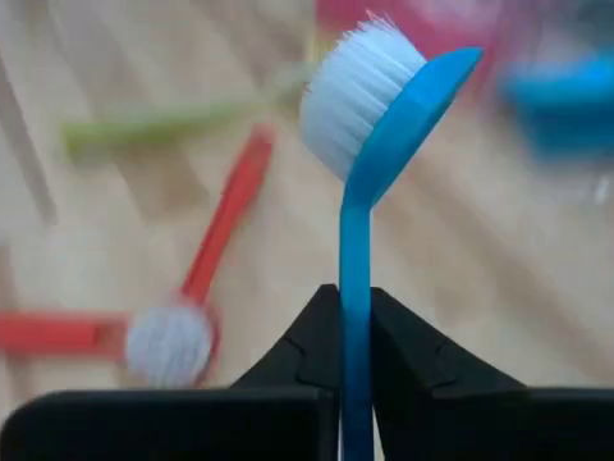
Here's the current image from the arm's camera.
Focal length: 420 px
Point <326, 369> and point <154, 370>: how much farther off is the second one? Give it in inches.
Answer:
Along the optical axis, point <154, 370> is offset behind point <326, 369> by 6.2 inches.
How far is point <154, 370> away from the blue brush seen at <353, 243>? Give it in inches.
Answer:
The distance separating point <154, 370> and the blue brush seen at <353, 243> is roughly 6.8 inches.
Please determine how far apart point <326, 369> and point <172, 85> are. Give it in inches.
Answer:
The 3D distance between point <326, 369> and point <172, 85> comes to 13.5 inches.
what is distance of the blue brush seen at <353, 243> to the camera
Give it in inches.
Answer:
The range from the camera to the blue brush seen at <353, 243> is 3.7 inches.
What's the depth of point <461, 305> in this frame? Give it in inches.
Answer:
The depth of point <461, 305> is 10.6 inches.
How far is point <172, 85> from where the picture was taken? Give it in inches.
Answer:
The distance between the camera and point <172, 85> comes out to 13.9 inches.
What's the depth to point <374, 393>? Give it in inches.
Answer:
Measured from the camera, point <374, 393> is 3.4 inches away.
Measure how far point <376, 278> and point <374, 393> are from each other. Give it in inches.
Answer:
A string stretched from point <376, 278> to point <374, 393> would measure 7.5 inches.
